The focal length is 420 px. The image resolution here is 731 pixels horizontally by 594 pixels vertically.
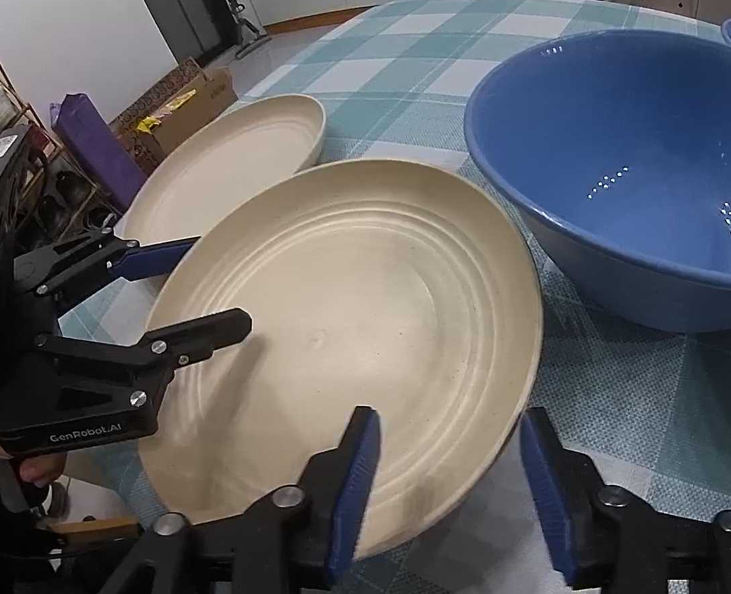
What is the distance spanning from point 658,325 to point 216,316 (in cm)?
18.4

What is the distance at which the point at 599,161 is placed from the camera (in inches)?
6.76

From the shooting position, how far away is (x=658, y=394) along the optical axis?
132mm

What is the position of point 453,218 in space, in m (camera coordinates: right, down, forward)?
(0.041, -0.038, 0.191)

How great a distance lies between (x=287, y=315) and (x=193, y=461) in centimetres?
8.7

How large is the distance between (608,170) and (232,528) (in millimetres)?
209

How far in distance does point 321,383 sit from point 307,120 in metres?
0.236

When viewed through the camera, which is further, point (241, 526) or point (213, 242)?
point (213, 242)

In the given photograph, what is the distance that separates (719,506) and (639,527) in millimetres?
98

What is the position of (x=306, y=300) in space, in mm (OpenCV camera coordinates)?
(-30, 2, 211)

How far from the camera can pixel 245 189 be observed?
1.039ft

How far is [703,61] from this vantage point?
0.417 ft

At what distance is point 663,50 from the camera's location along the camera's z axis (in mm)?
139

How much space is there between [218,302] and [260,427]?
83 mm

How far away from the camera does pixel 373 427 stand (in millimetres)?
109

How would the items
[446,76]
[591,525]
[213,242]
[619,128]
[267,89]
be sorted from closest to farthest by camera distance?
[591,525] < [619,128] < [213,242] < [446,76] < [267,89]

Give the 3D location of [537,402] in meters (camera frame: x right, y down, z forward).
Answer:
(0.067, 0.042, 0.150)

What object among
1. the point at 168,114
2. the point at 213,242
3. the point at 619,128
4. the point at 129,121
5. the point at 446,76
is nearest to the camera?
the point at 619,128

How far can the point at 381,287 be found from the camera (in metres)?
0.198

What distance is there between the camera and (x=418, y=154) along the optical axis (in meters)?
0.267

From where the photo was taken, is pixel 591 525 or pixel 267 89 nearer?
pixel 591 525

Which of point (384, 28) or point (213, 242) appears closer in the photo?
point (213, 242)

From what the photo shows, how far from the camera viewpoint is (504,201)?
21.4cm
